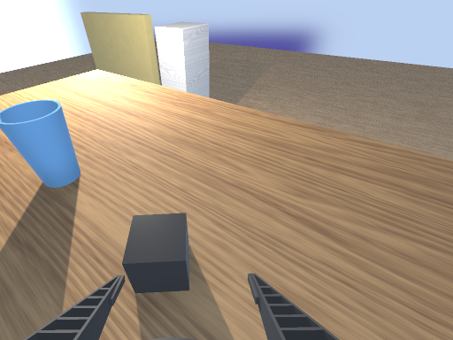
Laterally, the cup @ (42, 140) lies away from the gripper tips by 16.7 centimetres left.
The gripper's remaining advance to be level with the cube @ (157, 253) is 1.4 centimetres.
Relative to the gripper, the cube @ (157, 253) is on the left.
